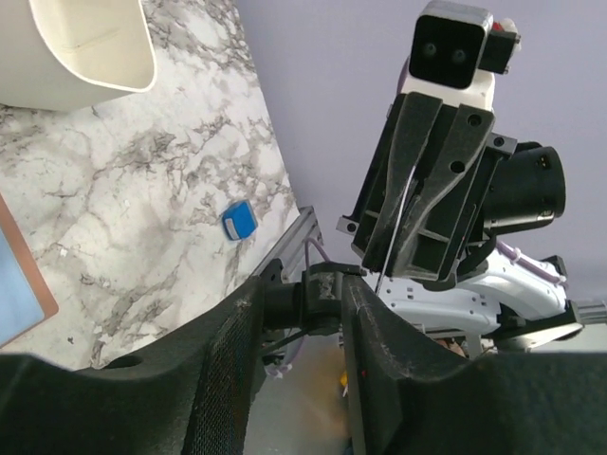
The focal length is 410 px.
How far away is the white tray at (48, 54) from the hand's fingertips? [cm] 21.3 cm
